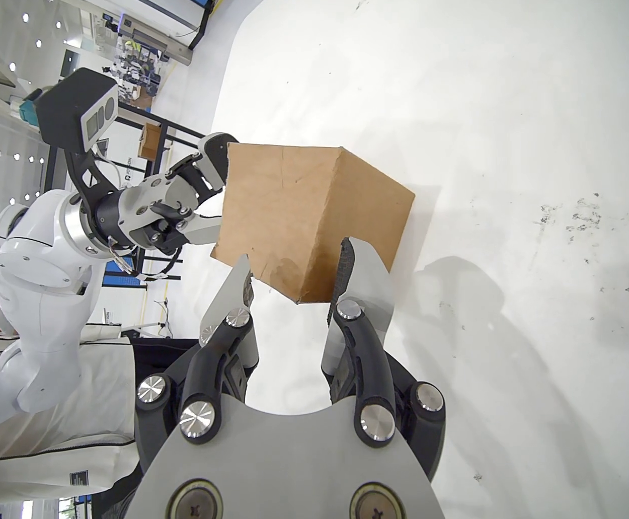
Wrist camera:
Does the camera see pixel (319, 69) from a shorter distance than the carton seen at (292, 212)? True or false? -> false
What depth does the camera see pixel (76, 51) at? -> roughly 319.2cm
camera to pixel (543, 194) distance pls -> roughly 12.0cm
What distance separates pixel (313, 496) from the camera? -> roughly 4.7cm
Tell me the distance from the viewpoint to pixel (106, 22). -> roughly 294.9cm
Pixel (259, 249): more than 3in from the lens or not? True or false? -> true
